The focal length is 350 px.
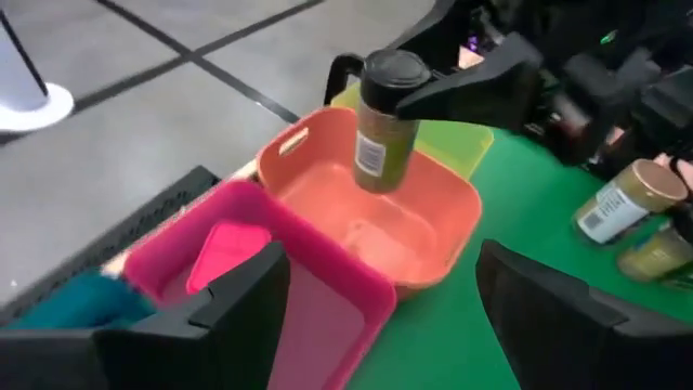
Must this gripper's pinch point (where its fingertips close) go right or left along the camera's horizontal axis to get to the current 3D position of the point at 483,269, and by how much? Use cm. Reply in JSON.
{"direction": "right", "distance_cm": 2.8}

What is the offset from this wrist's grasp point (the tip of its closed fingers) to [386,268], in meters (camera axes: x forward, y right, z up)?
(0.264, 0.028, -0.055)

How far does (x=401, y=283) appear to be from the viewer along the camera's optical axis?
285mm

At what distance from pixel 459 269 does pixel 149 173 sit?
1392 mm

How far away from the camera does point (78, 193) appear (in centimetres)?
130.2

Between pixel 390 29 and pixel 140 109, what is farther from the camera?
pixel 390 29

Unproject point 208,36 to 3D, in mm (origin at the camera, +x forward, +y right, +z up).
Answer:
(2048, -832, 954)

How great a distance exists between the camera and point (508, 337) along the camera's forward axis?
0.087 metres

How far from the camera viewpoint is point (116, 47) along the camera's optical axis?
1.826m

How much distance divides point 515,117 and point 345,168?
0.825 feet

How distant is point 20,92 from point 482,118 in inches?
73.39

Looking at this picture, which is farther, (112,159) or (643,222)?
(112,159)

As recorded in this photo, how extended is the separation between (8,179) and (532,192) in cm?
171.2

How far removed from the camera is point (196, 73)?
1.834m

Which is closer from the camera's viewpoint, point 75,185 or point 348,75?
point 348,75

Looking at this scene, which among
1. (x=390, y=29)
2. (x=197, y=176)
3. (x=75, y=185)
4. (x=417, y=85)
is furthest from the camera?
(x=390, y=29)

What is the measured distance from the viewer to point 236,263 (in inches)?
10.18

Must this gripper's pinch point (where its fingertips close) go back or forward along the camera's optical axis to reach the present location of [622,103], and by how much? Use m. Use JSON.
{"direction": "forward", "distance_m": 0.056}

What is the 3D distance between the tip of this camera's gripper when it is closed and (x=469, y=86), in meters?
0.140

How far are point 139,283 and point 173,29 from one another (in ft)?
7.300

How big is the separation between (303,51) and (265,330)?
229.7cm

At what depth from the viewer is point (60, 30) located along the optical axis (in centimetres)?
180.9

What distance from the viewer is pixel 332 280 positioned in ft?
1.110

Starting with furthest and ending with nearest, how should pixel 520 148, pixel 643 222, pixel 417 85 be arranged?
pixel 520 148 > pixel 643 222 > pixel 417 85

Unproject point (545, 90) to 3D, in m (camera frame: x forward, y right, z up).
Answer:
(0.196, 0.110, 0.061)

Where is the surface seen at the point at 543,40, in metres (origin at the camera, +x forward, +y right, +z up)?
(0.207, 0.115, 0.094)

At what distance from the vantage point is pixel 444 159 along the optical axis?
494 mm
